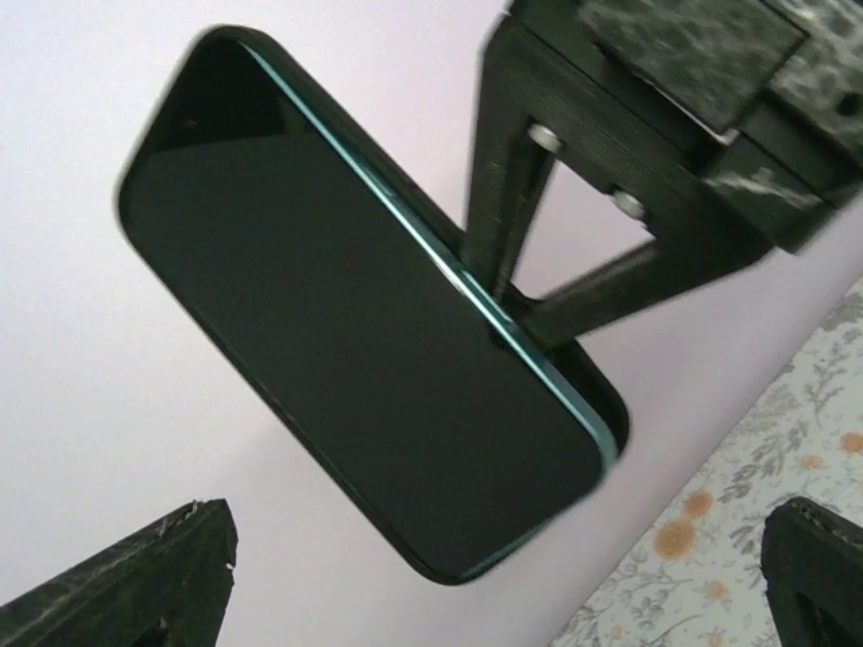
[request] The phone: which way does the black case @ (568, 356) have to move to get there, right or left?
[reply] left
[request] The direction from the black case @ (568, 356) to the phone in the image: down or up?
[reply] up
[request] Would the gripper fingertips undershoot the black case @ (568, 356) given a forward move of 4 inches?
[reply] no
[request] do the fingertips undershoot the phone when the gripper goes 1.7 inches forward?
[reply] yes
